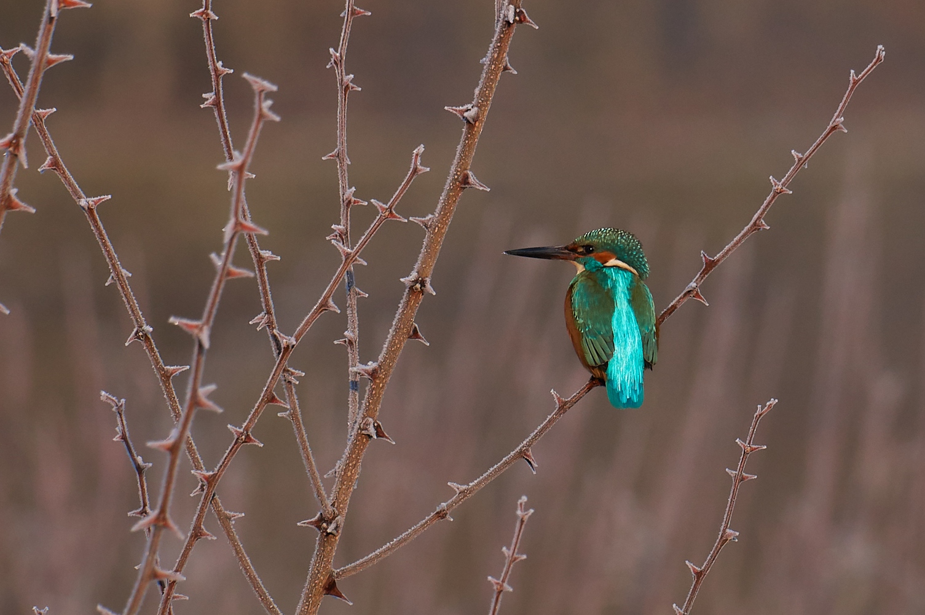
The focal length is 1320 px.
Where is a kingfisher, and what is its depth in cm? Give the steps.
Position in the image: (610, 310)
Endpoints: (587, 232), (635, 406)
Span in pixels = sqrt((635 - 587)**2 + (406 - 232)**2) = 180 px
True span ~ 11.6 cm
Depth = focal length * true span / span in pixels = 1320 * 11.6 / 180 = 85.1 cm
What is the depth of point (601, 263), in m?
0.907
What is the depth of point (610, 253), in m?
0.908
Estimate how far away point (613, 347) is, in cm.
82.0
